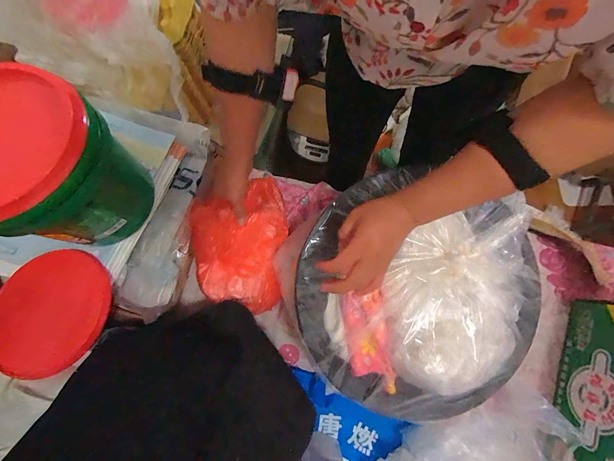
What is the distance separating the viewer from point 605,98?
0.730ft

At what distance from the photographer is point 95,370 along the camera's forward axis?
1.331 ft

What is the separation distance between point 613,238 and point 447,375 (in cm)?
119.1

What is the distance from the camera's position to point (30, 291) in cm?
44.9

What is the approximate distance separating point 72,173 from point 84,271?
304 millimetres

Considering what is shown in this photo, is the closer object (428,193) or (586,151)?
(586,151)

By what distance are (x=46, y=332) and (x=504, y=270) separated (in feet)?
2.457

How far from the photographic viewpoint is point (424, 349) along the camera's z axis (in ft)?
1.308

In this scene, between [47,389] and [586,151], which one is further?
[47,389]

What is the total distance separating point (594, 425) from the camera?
0.468 metres

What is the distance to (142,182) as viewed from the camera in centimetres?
43.9

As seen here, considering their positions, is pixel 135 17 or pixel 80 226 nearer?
pixel 80 226

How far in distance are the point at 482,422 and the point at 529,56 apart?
639 millimetres

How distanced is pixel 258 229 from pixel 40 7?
1.948ft

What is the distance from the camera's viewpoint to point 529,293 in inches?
17.79

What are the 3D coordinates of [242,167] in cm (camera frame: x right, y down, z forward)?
(-10.7, -10.4, 46.4)

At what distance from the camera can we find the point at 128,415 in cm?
39.6

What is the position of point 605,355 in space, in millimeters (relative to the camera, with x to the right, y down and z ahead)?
(527, 222, 495)

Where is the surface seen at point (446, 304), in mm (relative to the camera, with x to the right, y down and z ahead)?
(199, 106, 401)

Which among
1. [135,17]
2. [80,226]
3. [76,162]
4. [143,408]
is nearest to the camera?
[76,162]

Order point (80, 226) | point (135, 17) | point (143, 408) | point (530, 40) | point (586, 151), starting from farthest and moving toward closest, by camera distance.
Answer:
1. point (135, 17)
2. point (143, 408)
3. point (80, 226)
4. point (586, 151)
5. point (530, 40)

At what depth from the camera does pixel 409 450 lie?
1.695ft

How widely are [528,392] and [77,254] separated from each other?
0.883 metres
